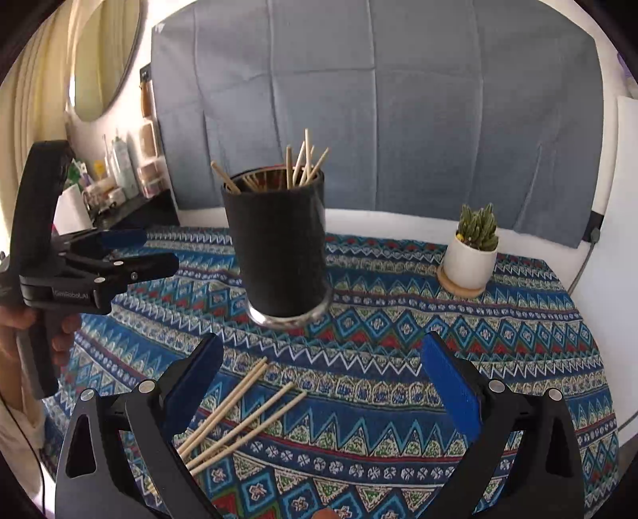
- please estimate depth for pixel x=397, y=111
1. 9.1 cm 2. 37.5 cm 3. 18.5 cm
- 2
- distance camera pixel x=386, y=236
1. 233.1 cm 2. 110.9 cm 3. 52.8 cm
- 3
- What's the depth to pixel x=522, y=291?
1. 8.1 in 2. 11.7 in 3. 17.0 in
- 2
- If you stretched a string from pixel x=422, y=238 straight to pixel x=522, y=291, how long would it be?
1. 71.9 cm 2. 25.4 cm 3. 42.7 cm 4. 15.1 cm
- 2
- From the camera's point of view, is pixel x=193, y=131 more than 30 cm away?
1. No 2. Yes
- 2
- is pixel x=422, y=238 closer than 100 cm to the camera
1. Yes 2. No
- 1
